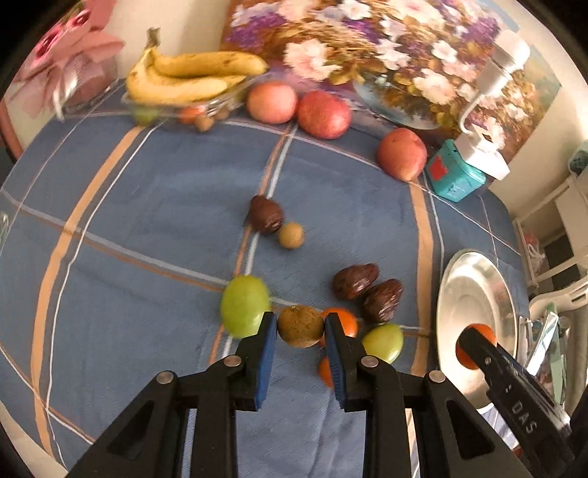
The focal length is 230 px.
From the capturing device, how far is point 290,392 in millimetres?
172

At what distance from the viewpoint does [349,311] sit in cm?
21.2

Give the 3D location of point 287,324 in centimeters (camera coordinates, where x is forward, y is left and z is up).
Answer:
(11.6, 0.5, -3.5)

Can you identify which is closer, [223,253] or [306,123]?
[223,253]

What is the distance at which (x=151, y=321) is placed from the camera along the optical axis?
0.164 metres

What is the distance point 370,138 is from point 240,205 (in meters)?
0.264

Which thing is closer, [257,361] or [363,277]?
[257,361]

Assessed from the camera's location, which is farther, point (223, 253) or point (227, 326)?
point (223, 253)

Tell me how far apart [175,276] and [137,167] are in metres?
0.160

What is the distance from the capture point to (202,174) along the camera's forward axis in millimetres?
228

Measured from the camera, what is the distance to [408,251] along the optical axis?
0.833 ft

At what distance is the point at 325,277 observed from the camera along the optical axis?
21.9 centimetres

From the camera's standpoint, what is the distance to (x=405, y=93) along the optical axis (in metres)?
0.261

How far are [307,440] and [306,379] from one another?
6.3 cm

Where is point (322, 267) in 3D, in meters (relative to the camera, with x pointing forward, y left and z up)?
(0.222, -0.024, -0.009)

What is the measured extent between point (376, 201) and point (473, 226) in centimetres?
23.7

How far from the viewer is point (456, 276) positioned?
263mm

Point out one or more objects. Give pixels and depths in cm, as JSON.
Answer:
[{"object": "round brown fruit", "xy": [300, 326], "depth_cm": 11.5}, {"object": "large green fruit", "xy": [244, 307], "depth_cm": 16.0}, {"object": "silver bowl", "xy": [474, 287], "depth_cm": 27.1}]
